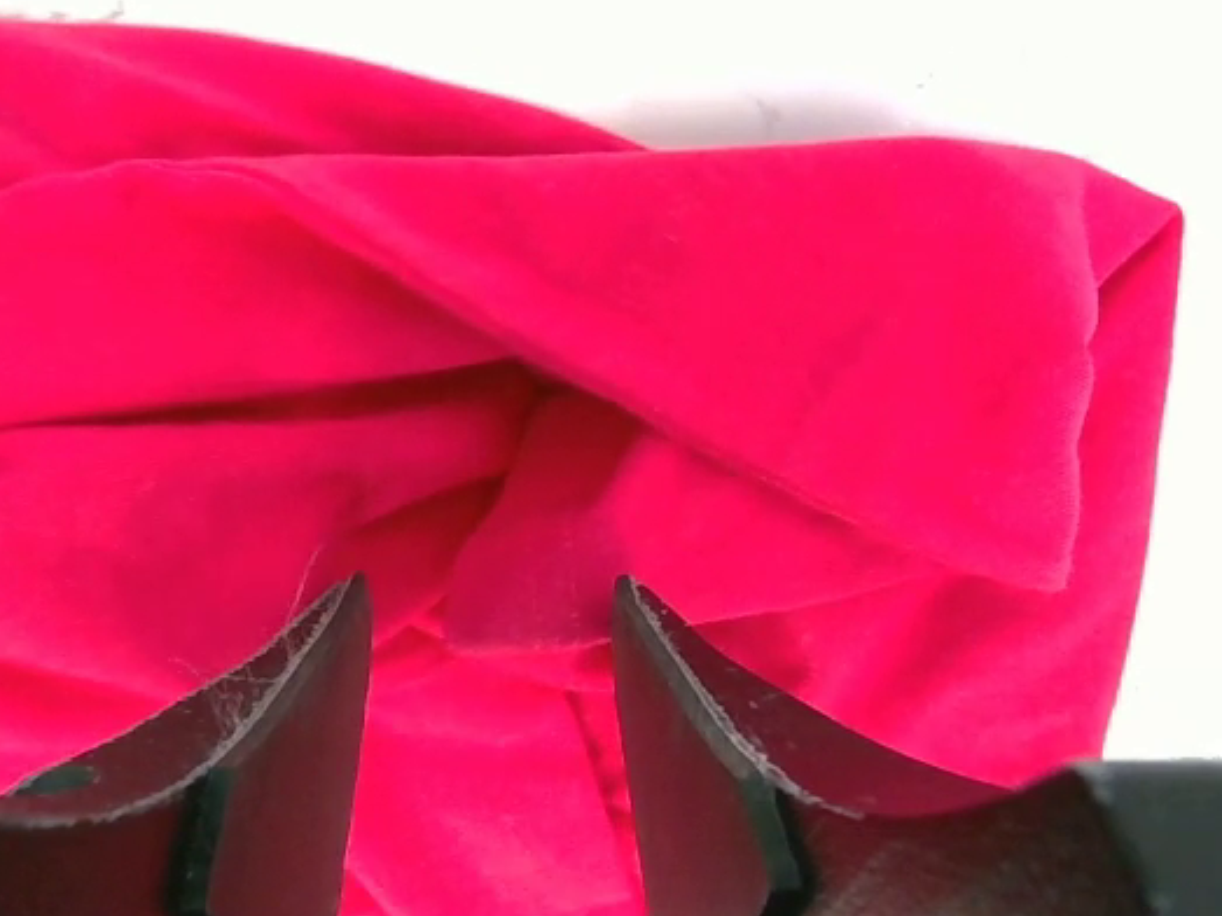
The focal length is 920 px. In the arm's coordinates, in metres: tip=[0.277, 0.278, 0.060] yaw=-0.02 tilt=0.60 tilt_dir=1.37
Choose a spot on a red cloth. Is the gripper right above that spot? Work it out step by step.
Red cloth: at (160, 330)
Spot straight below the gripper: (485, 595)
Error right in the image ≈ -0.049 m
Error up in the image ≈ 0.045 m
Image right, in the arm's axes = (cos(yaw), sin(yaw)) = (cos(-0.02), sin(-0.02)) = (1.000, -0.020)
Image up, in the arm's axes = (-sin(yaw), cos(yaw)) = (0.020, 1.000)
Move = error right × image right + error up × image up = -0.049 × (1.000, -0.020) + 0.045 × (0.020, 1.000) = (-0.048, 0.046) m
Target = tip + move = (0.277, 0.278) + (-0.048, 0.046) = (0.229, 0.324) m
Length of the move = √((-0.048)² + 0.046²) = 0.066 m
Lined up (within 0.02 m)? 0.066 ≥ 0.02, so no
